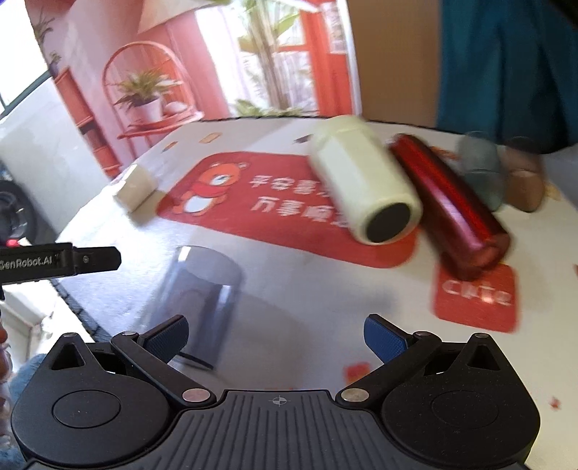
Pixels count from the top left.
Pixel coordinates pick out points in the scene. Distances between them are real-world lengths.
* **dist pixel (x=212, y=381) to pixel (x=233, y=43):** 78.0 cm
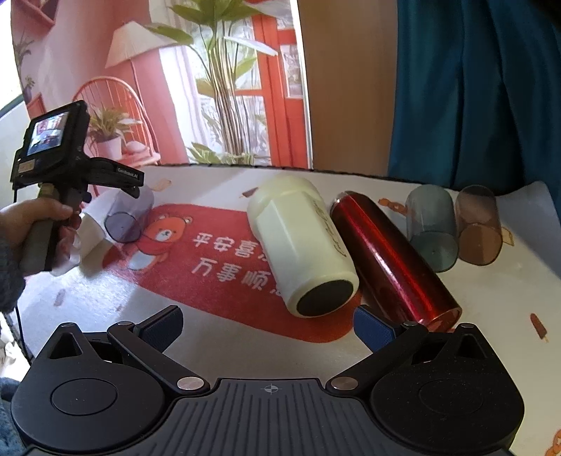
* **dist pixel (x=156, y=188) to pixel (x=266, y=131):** 33.9 cm
